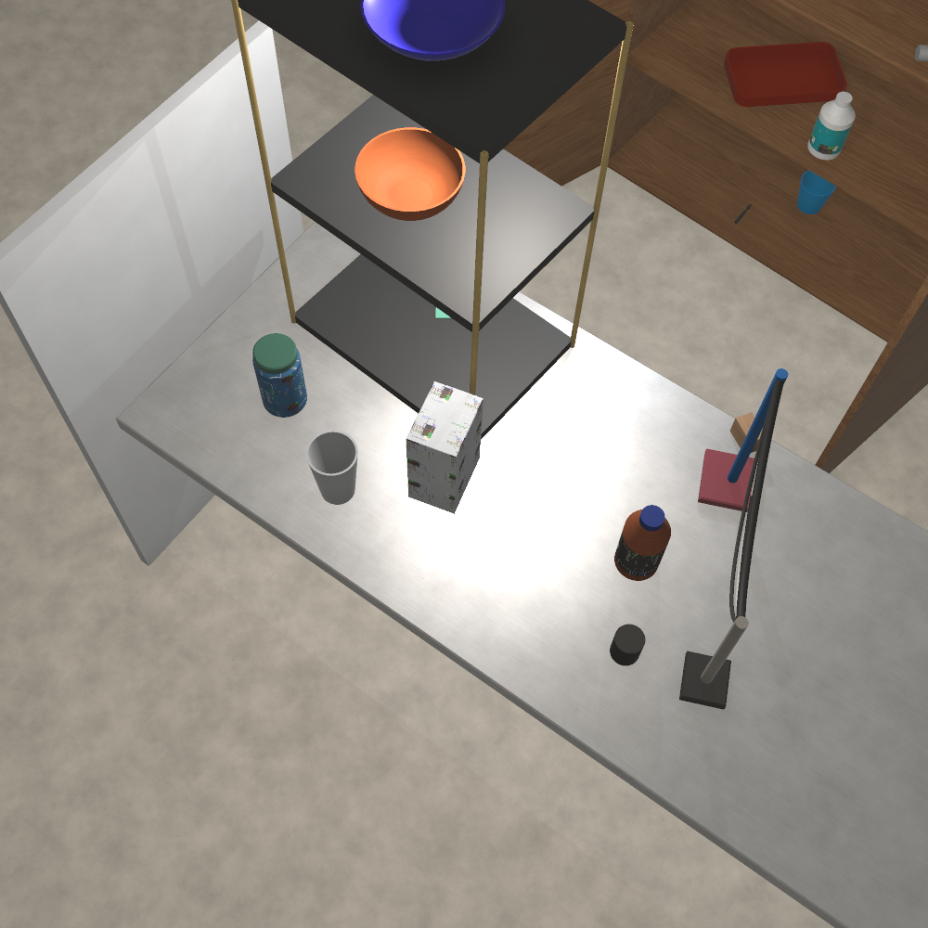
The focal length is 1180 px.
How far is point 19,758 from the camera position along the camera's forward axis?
2099 millimetres

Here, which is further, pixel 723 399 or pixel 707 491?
pixel 723 399

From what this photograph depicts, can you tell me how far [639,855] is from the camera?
204.2 cm

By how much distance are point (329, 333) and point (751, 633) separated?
28.41 inches

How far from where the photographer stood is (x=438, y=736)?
213.3cm

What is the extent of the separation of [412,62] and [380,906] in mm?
1408

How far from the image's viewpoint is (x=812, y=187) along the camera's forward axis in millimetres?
2721

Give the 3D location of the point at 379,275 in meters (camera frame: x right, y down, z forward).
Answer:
(-0.127, -0.282, 1.766)

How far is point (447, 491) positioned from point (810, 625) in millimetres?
502

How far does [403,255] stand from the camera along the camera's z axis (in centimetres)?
142.6

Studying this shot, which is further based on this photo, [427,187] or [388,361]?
[388,361]

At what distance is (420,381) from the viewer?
1.678 m

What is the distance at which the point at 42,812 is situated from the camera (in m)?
2.056

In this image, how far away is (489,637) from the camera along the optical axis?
1.517m

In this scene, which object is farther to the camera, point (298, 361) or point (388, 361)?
point (388, 361)

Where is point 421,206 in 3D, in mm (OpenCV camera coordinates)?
(-52, -317, 1457)

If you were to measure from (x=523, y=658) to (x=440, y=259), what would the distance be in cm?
51.1
